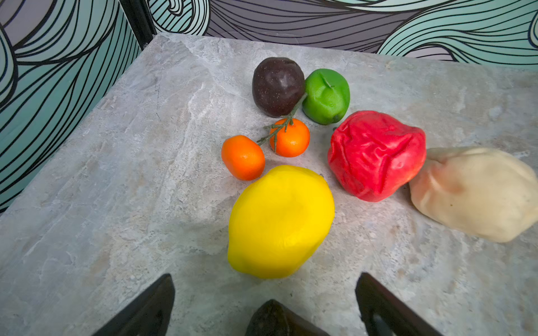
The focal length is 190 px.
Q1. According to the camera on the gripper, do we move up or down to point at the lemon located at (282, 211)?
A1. up

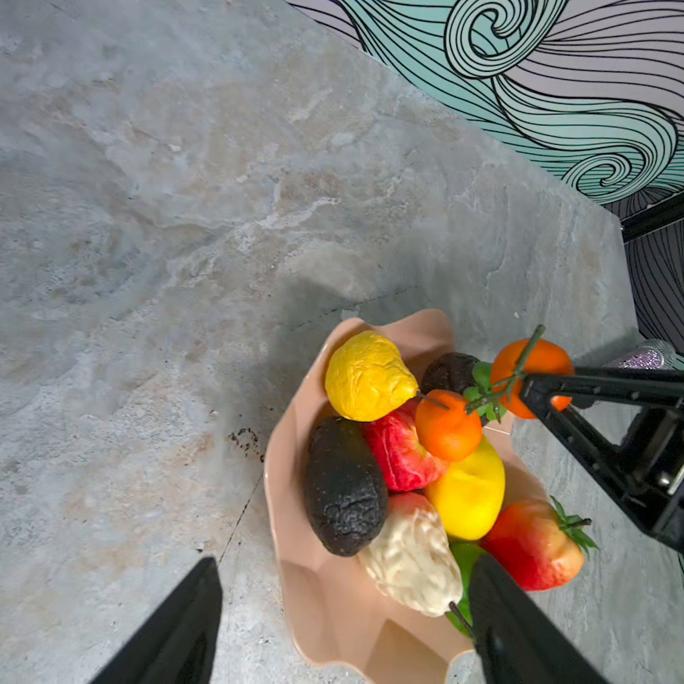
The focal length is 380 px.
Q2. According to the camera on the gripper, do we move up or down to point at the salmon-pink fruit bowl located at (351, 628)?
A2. down

